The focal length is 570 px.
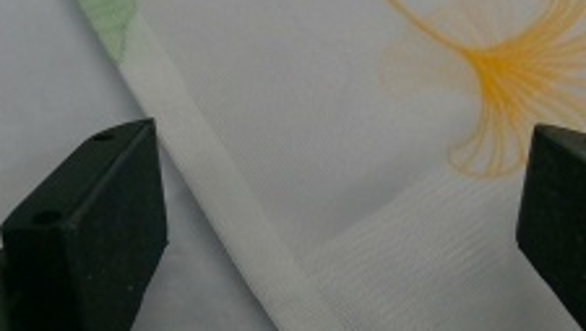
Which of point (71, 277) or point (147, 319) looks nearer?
point (71, 277)

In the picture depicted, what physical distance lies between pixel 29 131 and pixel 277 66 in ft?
0.181

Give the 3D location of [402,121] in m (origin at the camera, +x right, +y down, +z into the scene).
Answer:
(0.025, -0.010, 0.126)

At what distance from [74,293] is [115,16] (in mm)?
82

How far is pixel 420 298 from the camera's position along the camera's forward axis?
0.117m

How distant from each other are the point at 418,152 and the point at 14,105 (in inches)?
3.47

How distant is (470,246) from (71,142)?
87 millimetres

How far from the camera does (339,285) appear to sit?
4.61 inches

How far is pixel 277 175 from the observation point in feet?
0.406

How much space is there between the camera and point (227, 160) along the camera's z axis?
0.411 ft

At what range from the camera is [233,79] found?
13.0 cm

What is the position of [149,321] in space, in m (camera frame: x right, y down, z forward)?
(-0.029, 0.032, 0.114)

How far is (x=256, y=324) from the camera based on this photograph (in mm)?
115

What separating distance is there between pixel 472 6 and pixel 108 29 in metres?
0.087

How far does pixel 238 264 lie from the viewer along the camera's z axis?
11.8 cm

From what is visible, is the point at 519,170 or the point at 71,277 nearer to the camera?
the point at 71,277

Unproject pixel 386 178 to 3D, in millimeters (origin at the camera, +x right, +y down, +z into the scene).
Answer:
(21, 3, 123)

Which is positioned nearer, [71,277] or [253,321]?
[71,277]

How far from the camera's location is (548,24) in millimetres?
136

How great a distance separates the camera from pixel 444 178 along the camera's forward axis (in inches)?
4.88
